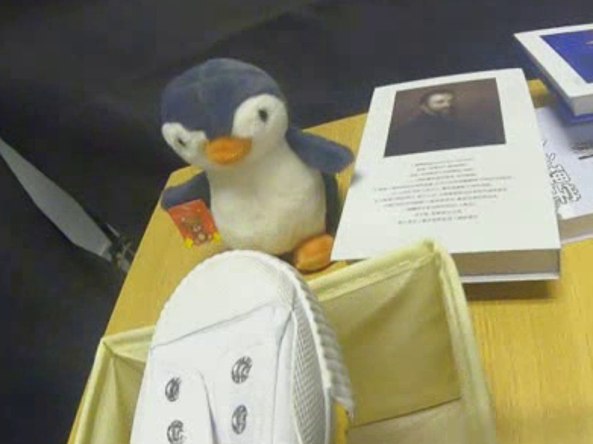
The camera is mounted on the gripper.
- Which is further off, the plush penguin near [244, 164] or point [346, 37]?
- Point [346, 37] is further away.
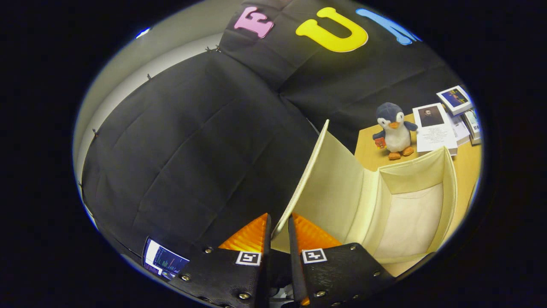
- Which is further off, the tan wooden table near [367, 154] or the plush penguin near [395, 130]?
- The tan wooden table is further away.
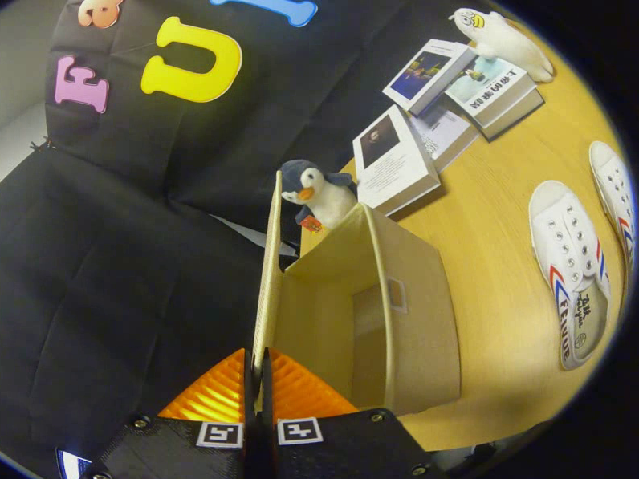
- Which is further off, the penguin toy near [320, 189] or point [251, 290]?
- Point [251, 290] is further away.
